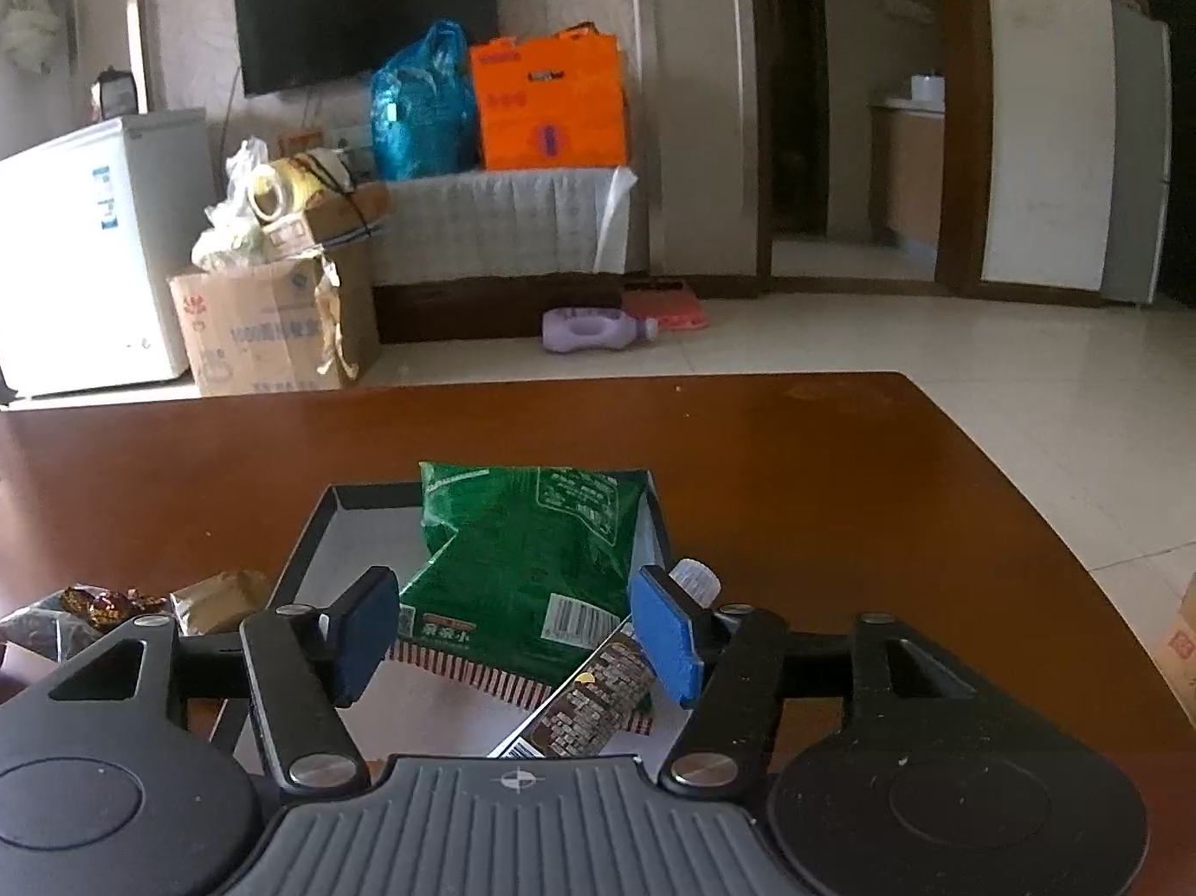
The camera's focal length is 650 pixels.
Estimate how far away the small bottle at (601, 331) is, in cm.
192.7
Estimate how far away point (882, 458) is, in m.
0.39
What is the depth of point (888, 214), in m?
3.02
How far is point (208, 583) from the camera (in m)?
0.29
